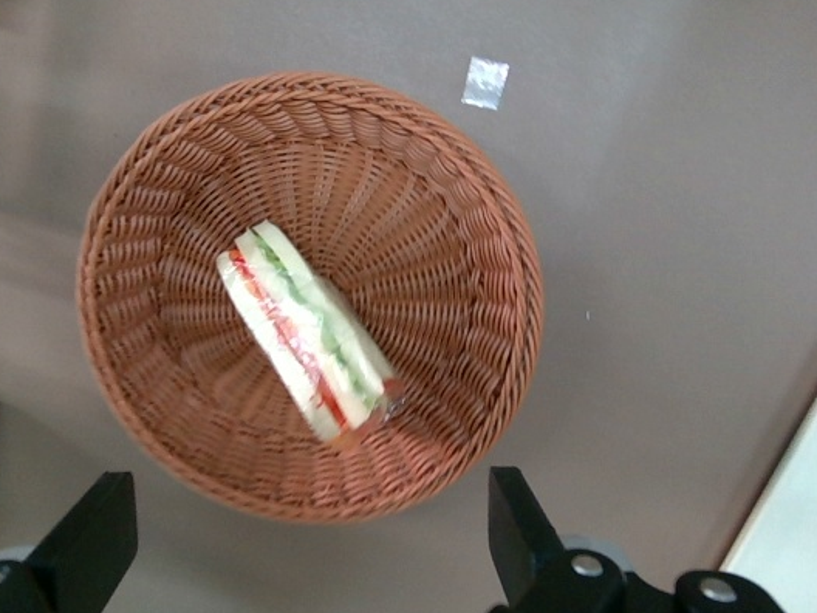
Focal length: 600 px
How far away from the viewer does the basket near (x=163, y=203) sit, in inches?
Maybe 15.7 inches.
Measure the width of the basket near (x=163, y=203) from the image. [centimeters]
About 29.2 centimeters.
